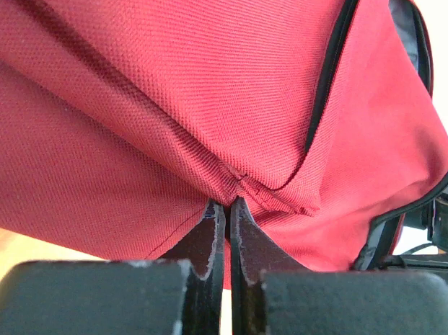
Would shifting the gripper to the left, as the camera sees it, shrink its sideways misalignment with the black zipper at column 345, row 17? no
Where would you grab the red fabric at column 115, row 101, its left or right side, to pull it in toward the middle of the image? right
